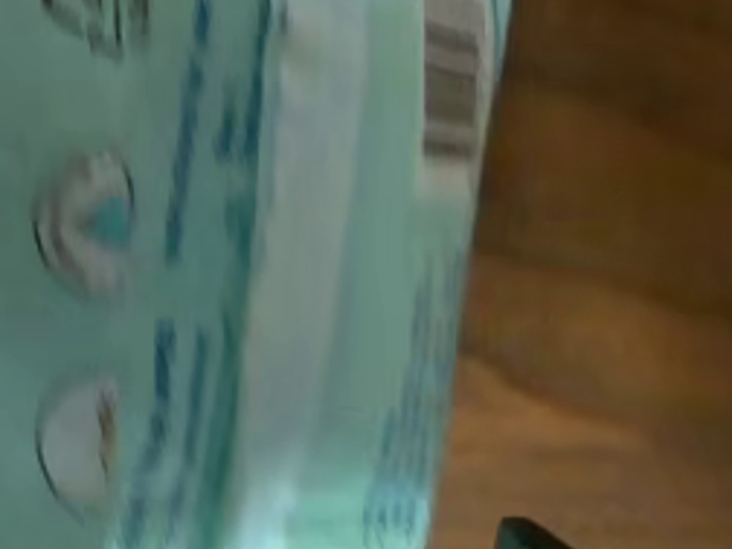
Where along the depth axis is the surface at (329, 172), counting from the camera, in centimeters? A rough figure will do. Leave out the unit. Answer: 9
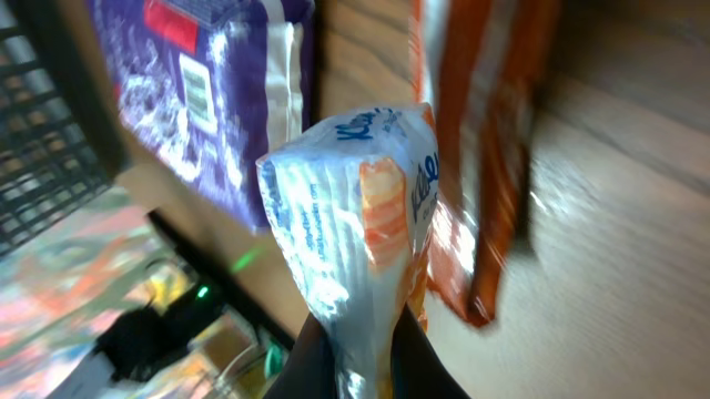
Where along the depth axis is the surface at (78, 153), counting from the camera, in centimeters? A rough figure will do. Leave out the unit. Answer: 47
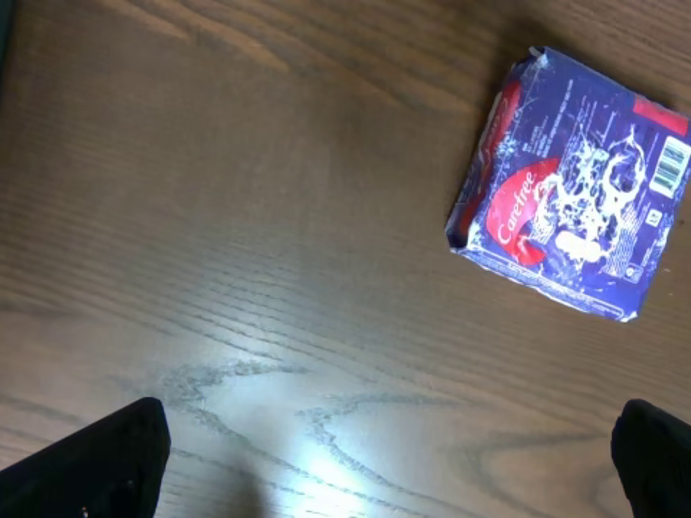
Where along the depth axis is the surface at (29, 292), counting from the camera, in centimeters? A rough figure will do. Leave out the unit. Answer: 31
